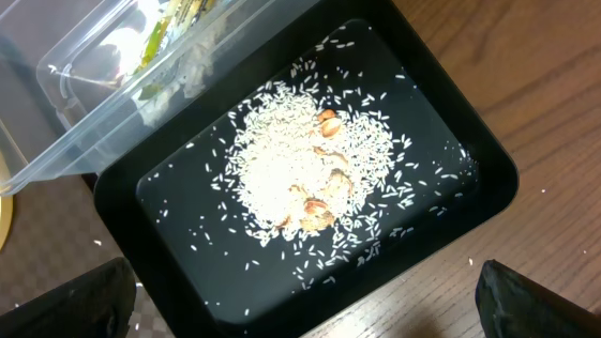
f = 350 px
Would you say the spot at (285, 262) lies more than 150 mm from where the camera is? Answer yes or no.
yes

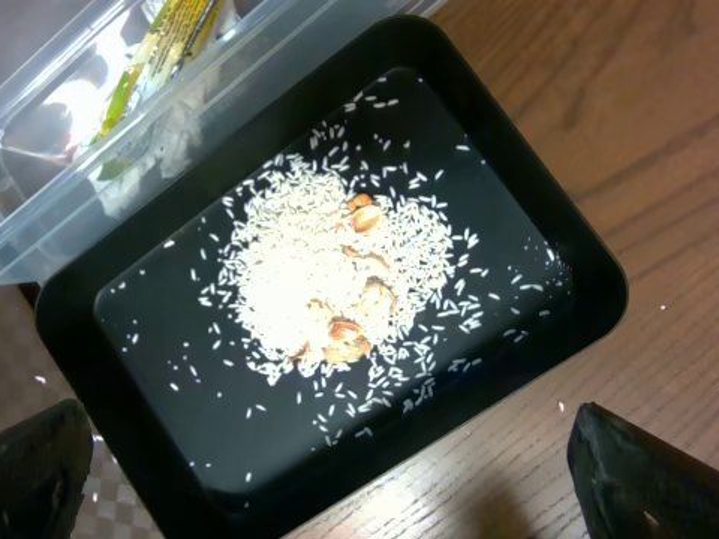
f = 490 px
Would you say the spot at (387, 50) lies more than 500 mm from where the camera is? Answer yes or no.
no

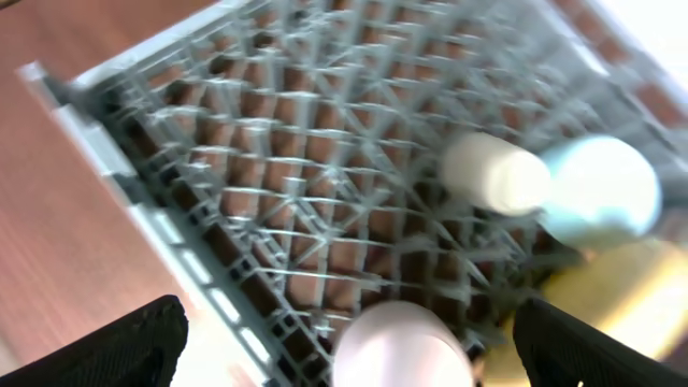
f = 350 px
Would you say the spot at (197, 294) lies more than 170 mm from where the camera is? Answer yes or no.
yes

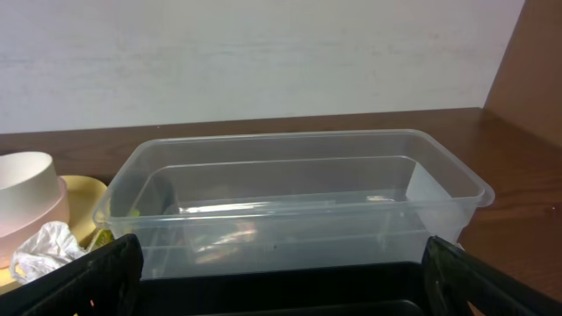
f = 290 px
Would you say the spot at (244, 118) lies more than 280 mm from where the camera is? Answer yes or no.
yes

